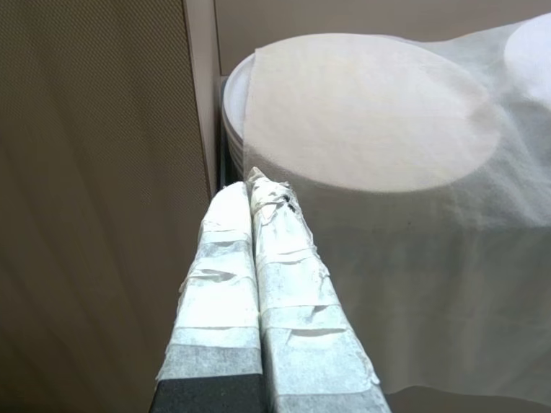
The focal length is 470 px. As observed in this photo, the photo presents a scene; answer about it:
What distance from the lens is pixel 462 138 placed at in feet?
1.294

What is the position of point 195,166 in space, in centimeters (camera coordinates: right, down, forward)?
(-5.0, -2.4, 28.0)

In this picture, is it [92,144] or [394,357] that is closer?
[92,144]

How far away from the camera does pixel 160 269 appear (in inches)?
13.63

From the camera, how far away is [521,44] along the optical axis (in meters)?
0.472

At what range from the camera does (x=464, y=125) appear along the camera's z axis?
1.334ft

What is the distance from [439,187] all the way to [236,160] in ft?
0.517

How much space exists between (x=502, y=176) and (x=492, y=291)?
0.099 meters

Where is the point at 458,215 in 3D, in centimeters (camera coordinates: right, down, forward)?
(13.2, 0.7, 36.1)

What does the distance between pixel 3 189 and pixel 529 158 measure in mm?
394

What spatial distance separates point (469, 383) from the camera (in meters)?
0.512

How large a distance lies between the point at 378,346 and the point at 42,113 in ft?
1.175

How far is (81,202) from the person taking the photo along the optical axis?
0.291 meters

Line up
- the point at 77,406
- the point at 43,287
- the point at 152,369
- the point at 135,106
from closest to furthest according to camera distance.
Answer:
the point at 135,106 → the point at 43,287 → the point at 152,369 → the point at 77,406

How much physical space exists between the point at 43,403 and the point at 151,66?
0.456 metres

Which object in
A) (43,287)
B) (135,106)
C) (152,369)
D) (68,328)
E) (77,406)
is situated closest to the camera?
(135,106)

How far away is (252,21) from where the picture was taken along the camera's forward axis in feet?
1.843

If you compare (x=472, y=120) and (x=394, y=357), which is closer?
(x=472, y=120)

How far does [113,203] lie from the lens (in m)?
0.294

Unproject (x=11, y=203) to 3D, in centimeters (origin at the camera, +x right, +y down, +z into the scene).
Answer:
(-17.5, -0.2, 28.5)

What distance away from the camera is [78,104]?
0.240 metres

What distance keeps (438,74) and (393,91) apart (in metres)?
0.060

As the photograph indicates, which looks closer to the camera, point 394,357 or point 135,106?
point 135,106
